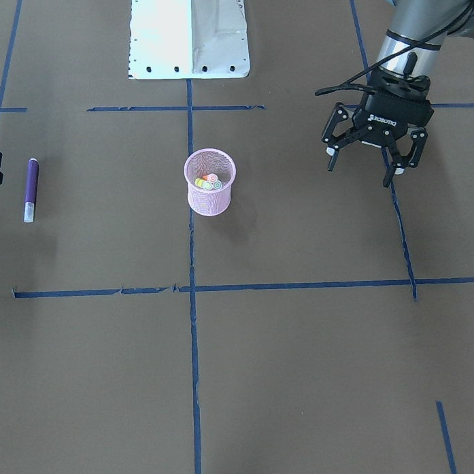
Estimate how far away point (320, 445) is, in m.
0.740
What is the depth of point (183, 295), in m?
0.826
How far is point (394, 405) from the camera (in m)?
0.769
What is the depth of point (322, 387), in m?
0.775
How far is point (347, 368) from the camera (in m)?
0.788
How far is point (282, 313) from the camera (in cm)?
82.0
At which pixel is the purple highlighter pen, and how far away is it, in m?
(32, 188), 0.888 m
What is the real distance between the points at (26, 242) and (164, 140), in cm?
33.2
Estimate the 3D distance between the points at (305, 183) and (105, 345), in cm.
48.1
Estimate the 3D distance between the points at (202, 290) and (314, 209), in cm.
27.1
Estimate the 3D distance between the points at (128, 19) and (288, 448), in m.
0.958
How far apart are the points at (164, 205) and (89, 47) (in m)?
0.438
